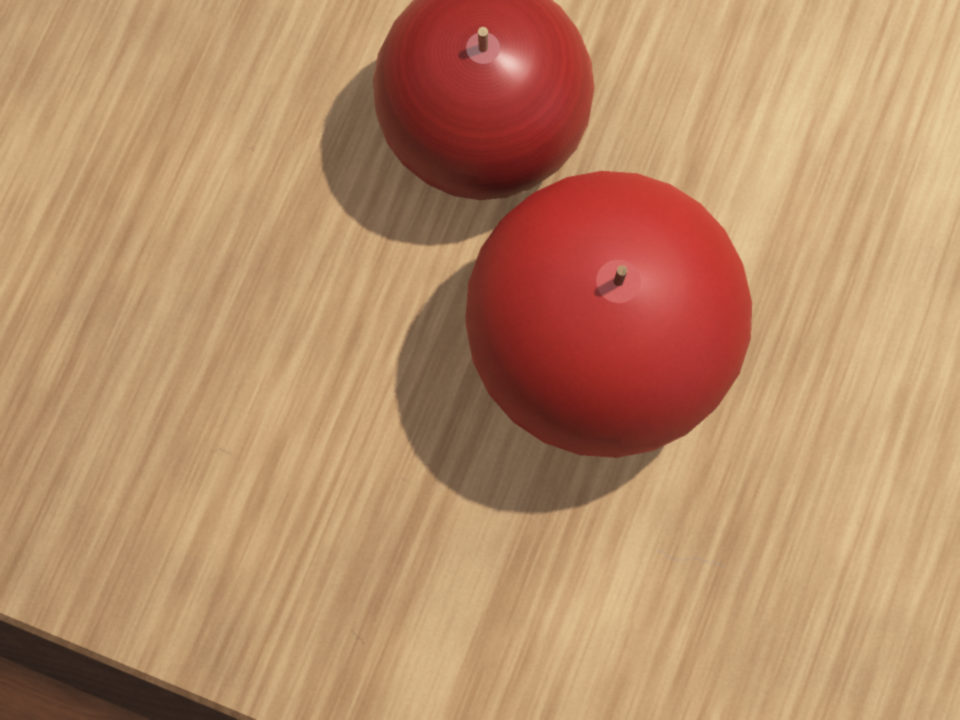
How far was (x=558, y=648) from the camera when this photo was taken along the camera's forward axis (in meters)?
0.416

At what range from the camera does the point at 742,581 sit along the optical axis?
1.376 feet

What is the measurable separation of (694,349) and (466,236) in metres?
0.097

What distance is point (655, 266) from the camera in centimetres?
36.7

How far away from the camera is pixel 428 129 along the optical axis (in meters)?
0.397

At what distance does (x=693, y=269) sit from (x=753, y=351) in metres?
0.071

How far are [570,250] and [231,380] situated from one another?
11.8cm

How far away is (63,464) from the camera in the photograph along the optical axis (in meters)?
0.427

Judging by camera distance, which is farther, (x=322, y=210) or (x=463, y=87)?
(x=322, y=210)

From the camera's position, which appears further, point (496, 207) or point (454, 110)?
point (496, 207)

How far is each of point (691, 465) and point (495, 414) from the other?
5.8 cm

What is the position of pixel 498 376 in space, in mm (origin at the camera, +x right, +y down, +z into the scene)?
(5, 4, 382)

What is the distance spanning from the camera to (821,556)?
421mm

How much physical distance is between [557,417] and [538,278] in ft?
0.117

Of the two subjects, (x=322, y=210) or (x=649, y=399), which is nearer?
(x=649, y=399)

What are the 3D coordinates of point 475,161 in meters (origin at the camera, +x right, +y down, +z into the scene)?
(-0.001, -0.053, 0.399)

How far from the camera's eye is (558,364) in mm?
368

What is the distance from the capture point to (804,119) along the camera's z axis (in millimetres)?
447

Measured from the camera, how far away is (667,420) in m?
0.377

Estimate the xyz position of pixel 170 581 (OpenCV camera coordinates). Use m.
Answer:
(-0.087, 0.062, 0.420)

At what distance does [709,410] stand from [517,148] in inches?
3.36
